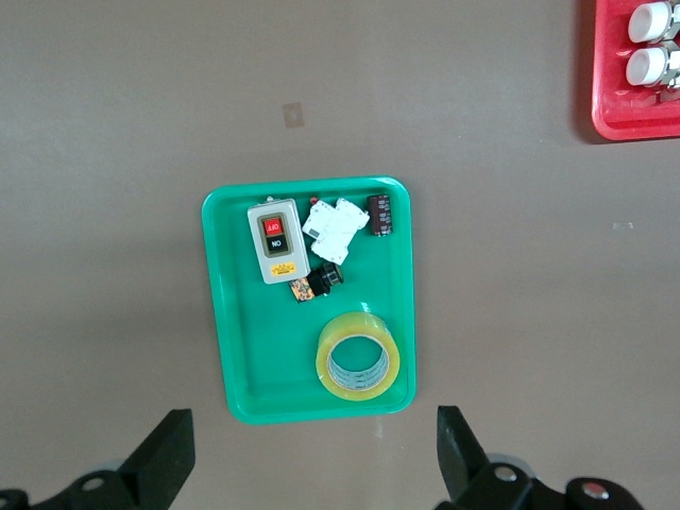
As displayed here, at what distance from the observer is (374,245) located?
559 millimetres

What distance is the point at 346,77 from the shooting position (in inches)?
20.20

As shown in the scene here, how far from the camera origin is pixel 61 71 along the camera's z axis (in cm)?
49.7

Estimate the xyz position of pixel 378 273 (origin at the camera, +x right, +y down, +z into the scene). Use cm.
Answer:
(4.9, 1.9, 56.9)

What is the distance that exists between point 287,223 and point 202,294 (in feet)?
0.555

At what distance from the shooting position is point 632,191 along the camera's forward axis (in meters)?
0.561

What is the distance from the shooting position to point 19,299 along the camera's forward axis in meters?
0.554

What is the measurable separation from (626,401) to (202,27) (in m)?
0.799

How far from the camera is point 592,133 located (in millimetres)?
541

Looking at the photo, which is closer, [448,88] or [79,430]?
[448,88]

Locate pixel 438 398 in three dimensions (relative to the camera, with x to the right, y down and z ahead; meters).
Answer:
(0.142, 0.209, 0.616)

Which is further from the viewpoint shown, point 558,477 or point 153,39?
point 558,477

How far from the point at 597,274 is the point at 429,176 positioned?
0.934 feet

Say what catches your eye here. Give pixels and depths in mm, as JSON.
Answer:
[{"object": "green tray", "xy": [227, 351], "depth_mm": 554}, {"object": "tape", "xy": [359, 357], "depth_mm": 595}]

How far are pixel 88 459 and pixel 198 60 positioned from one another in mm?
591

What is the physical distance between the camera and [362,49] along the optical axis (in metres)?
0.507

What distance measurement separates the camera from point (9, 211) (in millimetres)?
529

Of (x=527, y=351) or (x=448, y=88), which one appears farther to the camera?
(x=527, y=351)
